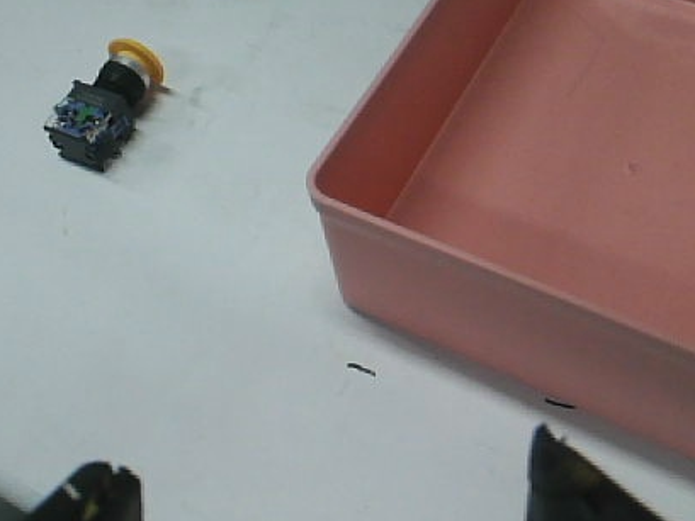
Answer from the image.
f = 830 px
What's the depth to the spot at (272, 299)?
a) 906 mm
b) 637 mm
c) 447 mm
c
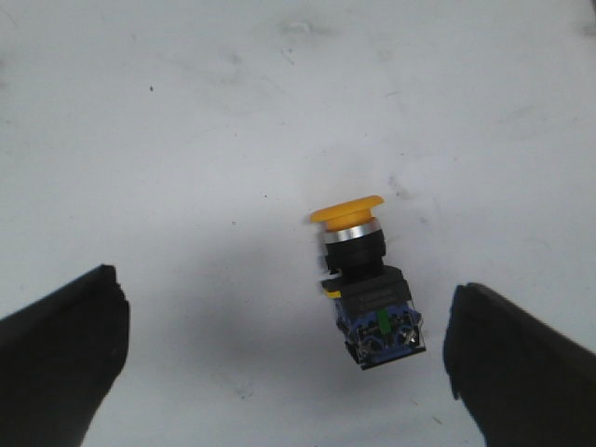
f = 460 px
What's the depth to the spot at (71, 344)?
a) 86 mm
b) 168 mm
a
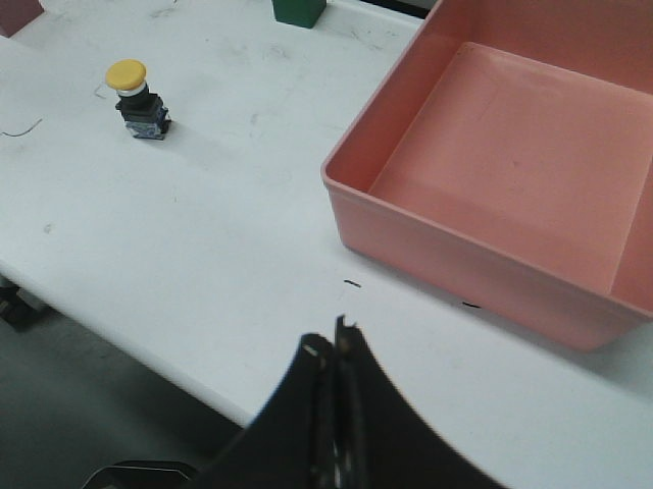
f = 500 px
What's the depth to the spot at (239, 51)?
a) 180 mm
b) 588 mm
c) 267 mm
d) 396 mm
b
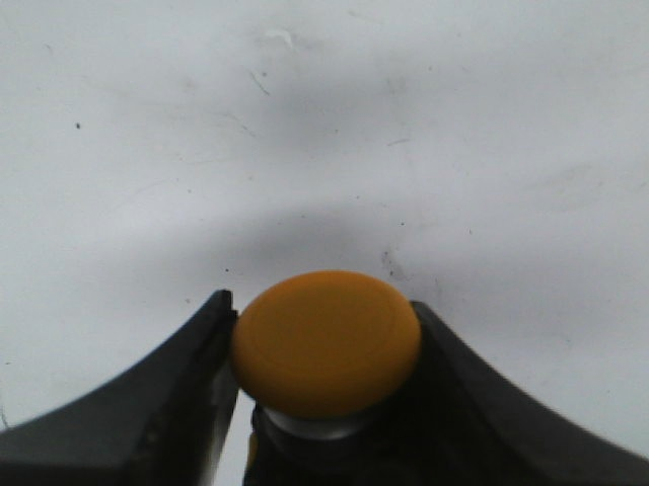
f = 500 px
What's the depth to the spot at (216, 257)?
a) 730 mm
b) 1324 mm
c) 222 mm
d) 402 mm
c
